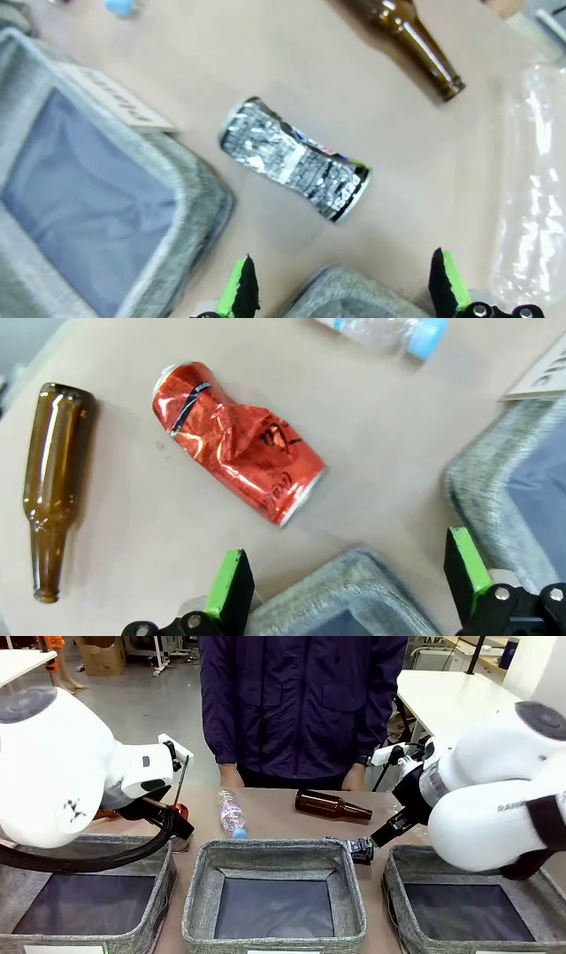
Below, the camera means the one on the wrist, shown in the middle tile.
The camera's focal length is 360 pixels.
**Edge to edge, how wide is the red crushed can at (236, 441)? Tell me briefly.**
About 0.052 m across.

